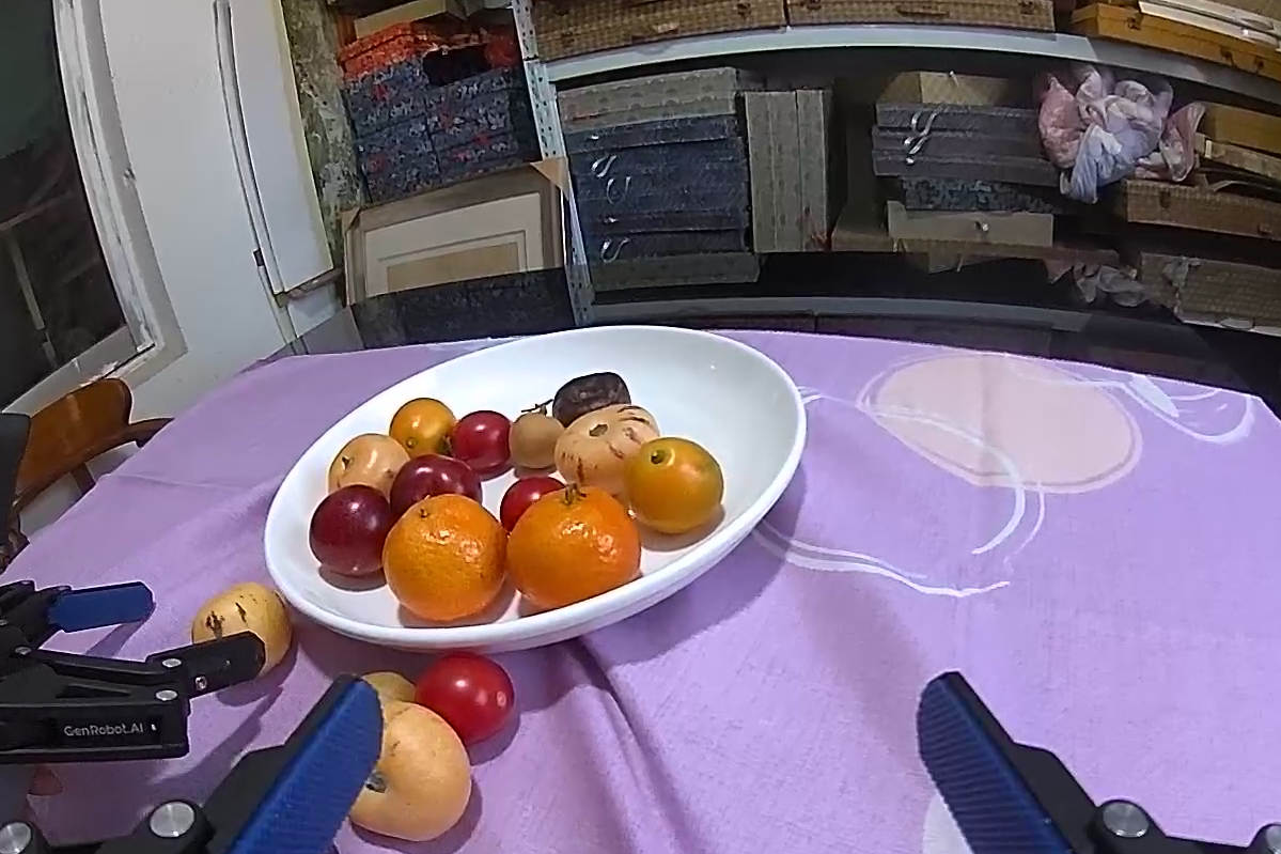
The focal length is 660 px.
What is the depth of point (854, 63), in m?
1.114
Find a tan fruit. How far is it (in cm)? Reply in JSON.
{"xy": [418, 791], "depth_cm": 15.8}
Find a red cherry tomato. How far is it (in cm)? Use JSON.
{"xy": [465, 689], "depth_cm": 19.1}
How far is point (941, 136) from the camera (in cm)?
104.8
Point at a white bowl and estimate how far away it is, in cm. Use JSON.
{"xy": [708, 390], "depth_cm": 34.2}
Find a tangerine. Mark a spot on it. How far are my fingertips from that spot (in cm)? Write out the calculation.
Where the fingertips would meet: pixel (653, 680), depth: about 12.9 cm
Tangerine: pixel (578, 540), depth: about 21.5 cm
Ahead = object depth - fingertip depth = 21.5 - 12.9 = 8.6 cm
Right of the fingertips: about -2.4 cm
Down from the fingertips: about -2.3 cm
Total distance = sqrt(ahead^2 + right^2 + down^2) = sqrt(8.6^2 + (-2.4)^2 + (-2.3)^2) = 9.2 cm
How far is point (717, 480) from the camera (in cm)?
24.9
